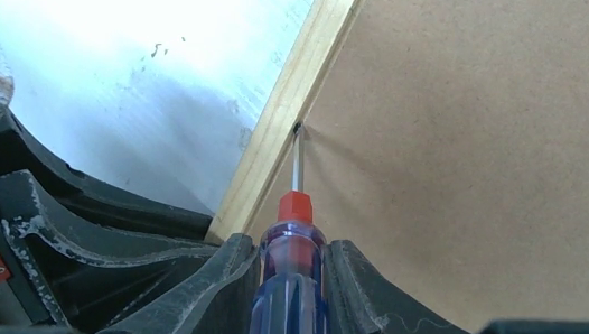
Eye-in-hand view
Give the depth of the point at column 561, row 288 relative to the camera. Give it in centimeters. A rough figure will do. Say it as you would aloud.
=> twenty-one centimetres
For this image, determine the depth of the point at column 99, row 307. Give it in centimeters. A rough figure will do. Say it as you would aloud.
=> nineteen centimetres
Which is further off, the point at column 3, row 268 or the point at column 243, row 193?
=> the point at column 243, row 193
closest to cam between the point at column 548, row 256 and the point at column 123, row 58?
=> the point at column 548, row 256
Estimate the camera's range to the point at column 409, row 44. Give it in centimeters. A rough figure will do. Say it as you would aloud.
=> twenty-one centimetres
distance the point at column 3, row 268 and the point at column 243, row 193
Give it in centimeters. A rough figure will do. Say it as you would aloud.
=> twelve centimetres
